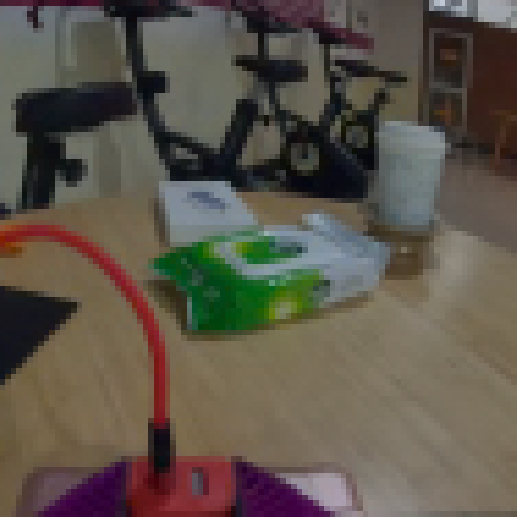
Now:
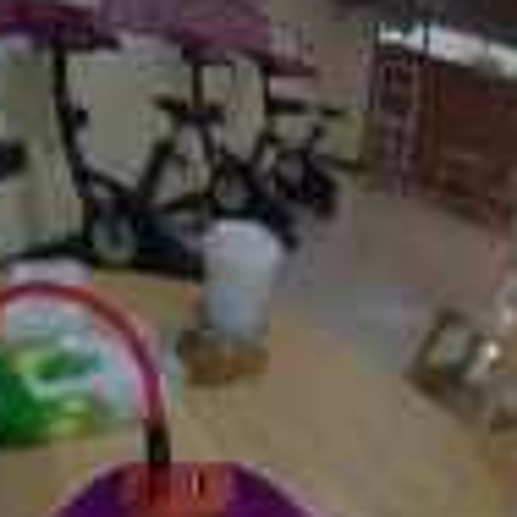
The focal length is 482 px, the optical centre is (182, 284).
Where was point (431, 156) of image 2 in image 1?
[489, 121]
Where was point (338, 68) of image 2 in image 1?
[390, 38]
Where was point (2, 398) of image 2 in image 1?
[208, 286]
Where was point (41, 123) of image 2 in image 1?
hidden
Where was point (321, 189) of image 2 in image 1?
hidden
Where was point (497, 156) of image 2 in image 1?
out of view
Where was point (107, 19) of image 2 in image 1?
out of view
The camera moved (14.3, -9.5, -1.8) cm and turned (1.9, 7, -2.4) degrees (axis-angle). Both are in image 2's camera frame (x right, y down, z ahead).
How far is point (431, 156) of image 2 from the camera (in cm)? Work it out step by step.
Same point in image 1: (489, 121)
Lens distortion: too large to triangulate
Depth ≈ 656.5 cm
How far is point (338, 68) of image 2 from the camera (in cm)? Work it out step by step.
Same point in image 1: (390, 38)
Lens distortion: too large to triangulate
Depth ≈ 646.6 cm
